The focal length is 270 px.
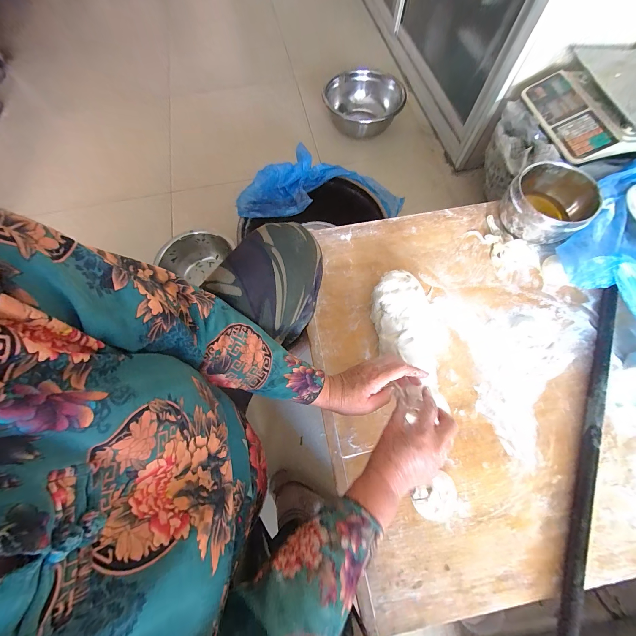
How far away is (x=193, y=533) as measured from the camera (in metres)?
0.222

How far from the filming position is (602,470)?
1.447 feet

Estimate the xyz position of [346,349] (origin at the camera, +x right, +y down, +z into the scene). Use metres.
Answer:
(0.053, 0.059, 0.504)

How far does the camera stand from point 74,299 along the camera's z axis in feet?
0.651

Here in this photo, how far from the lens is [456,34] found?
0.913m

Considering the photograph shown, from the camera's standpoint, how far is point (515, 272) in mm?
566

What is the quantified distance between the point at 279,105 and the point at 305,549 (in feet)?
4.839

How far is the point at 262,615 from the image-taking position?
24.5cm

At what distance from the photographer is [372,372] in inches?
15.55

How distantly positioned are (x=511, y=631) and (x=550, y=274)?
75.6 centimetres

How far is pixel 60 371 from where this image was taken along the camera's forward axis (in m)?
0.178

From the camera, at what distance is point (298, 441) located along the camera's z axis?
71.4 cm

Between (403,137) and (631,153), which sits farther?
(403,137)

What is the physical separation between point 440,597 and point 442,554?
0.050 metres

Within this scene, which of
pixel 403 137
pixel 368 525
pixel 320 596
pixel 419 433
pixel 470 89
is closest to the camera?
pixel 320 596

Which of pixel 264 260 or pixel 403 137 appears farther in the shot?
pixel 403 137

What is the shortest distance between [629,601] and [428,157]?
55.97 inches

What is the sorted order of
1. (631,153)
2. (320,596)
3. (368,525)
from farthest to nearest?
(631,153)
(368,525)
(320,596)

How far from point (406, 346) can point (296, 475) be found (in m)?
0.452

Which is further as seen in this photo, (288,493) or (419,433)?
(288,493)

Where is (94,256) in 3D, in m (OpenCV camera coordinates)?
(-0.188, -0.052, 0.228)

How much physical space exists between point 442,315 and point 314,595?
18.01 inches

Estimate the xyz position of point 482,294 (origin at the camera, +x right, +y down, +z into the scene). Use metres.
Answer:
(0.334, -0.048, 0.549)
